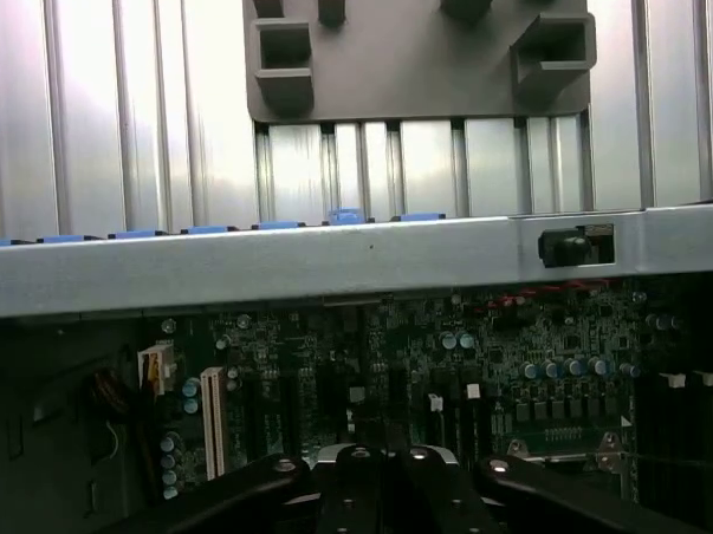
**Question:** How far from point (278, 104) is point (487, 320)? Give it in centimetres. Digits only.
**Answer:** 17.3

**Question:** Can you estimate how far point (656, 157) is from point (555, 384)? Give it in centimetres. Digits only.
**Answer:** 15.8

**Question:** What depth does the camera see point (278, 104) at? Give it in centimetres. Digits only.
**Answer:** 27.0

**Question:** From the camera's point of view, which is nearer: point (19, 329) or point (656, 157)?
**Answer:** point (19, 329)

